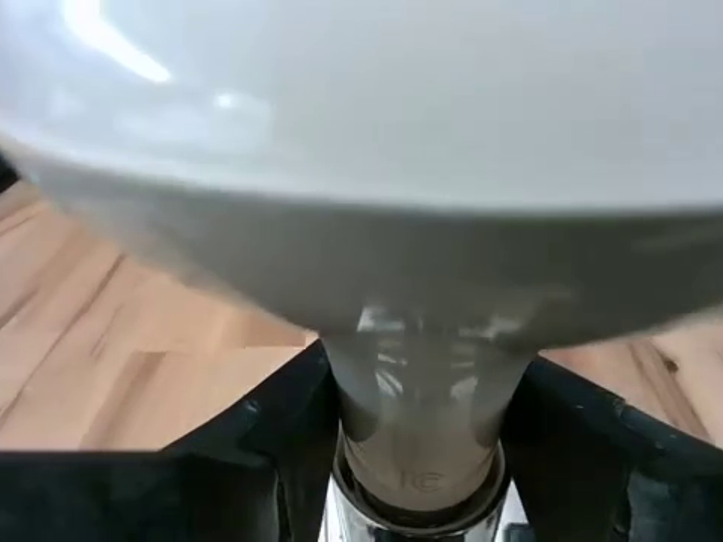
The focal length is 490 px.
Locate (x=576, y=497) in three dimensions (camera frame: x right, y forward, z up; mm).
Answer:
(30, 67, -32)

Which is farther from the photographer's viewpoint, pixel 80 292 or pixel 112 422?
pixel 80 292

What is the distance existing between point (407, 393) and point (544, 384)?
26 mm

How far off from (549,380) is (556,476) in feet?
0.051

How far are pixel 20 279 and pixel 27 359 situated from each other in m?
0.076

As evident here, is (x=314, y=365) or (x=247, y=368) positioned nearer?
(x=314, y=365)

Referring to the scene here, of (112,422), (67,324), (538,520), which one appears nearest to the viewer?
(538,520)

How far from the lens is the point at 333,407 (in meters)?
0.089

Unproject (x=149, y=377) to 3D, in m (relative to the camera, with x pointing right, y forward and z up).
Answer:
(-0.101, 0.231, -0.051)

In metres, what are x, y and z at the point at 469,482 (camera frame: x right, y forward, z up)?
(0.019, 0.088, -0.038)

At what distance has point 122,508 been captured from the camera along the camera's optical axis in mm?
37

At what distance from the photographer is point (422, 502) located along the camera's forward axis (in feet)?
0.290

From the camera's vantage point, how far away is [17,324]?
26.1 cm

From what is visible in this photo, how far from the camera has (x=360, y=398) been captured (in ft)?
0.242

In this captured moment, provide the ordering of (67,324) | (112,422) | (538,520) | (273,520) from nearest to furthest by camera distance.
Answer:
(273,520)
(538,520)
(112,422)
(67,324)

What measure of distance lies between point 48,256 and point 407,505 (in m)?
0.310

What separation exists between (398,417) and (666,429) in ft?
0.119

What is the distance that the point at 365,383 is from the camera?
0.230 feet

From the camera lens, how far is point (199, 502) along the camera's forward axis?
0.040 m

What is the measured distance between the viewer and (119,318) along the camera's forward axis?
264 mm

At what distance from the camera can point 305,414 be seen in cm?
7.1

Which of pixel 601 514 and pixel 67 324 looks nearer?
pixel 601 514
